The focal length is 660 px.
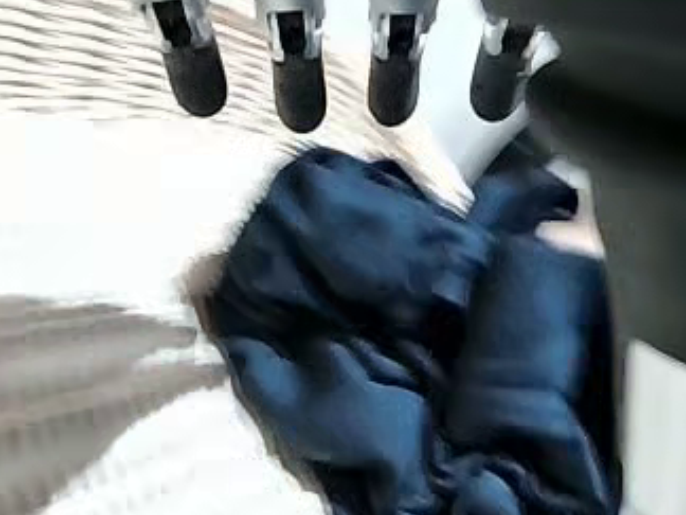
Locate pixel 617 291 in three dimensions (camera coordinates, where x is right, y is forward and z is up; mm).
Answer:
(27, 68, -4)

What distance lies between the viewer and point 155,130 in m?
0.274

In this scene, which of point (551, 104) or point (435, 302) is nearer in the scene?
point (551, 104)

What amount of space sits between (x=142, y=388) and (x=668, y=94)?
174 millimetres

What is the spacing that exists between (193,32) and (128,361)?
0.105 meters

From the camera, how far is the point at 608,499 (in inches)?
7.86

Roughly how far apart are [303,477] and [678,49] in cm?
19.7

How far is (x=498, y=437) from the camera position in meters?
0.203

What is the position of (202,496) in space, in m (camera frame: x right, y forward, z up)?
(-0.041, 0.187, -0.070)

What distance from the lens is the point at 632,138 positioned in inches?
2.21

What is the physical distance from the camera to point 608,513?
201 mm

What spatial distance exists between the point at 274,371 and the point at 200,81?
10.5 centimetres

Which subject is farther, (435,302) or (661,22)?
(435,302)

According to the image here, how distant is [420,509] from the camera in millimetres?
206

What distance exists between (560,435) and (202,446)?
0.108m

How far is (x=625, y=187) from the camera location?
0.191 ft

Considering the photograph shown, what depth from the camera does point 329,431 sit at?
20.7cm

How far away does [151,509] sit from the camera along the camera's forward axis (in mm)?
172

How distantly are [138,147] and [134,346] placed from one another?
0.307 feet

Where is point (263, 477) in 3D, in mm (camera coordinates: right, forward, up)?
(-26, 209, -71)
